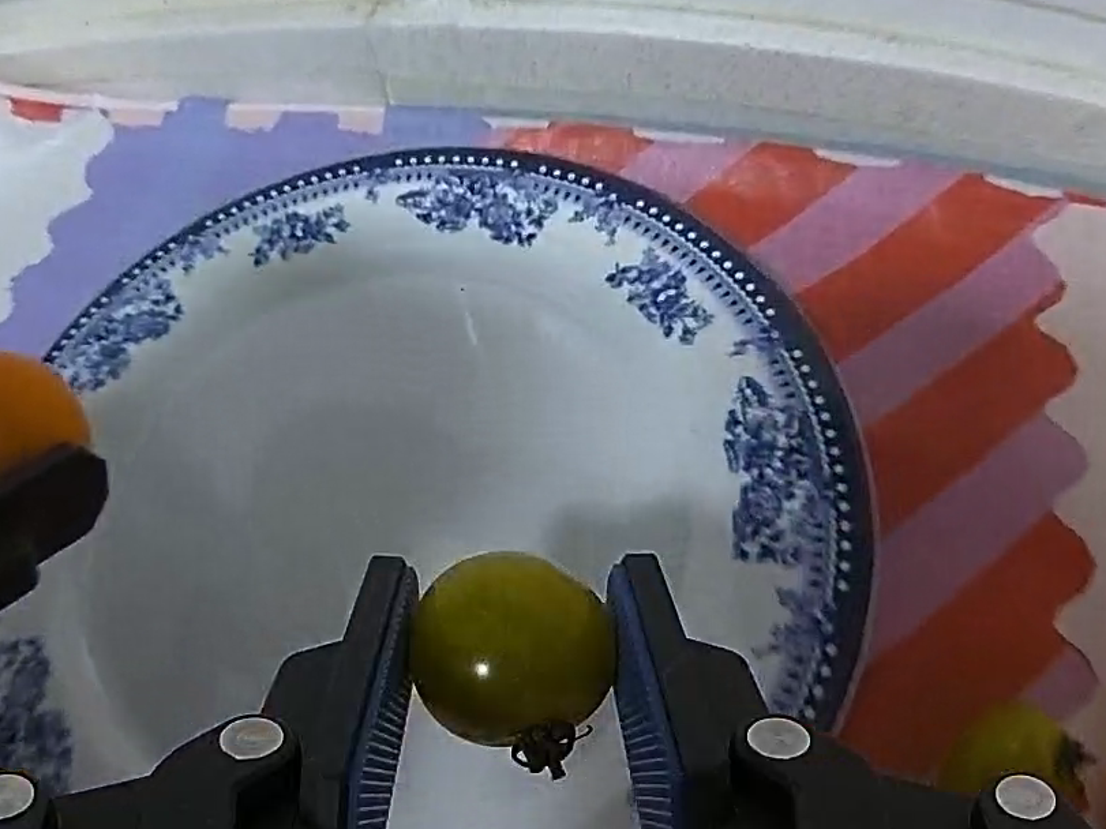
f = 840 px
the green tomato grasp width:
2.8 cm
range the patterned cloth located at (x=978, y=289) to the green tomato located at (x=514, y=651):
16.7 cm
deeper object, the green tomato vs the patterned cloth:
The patterned cloth
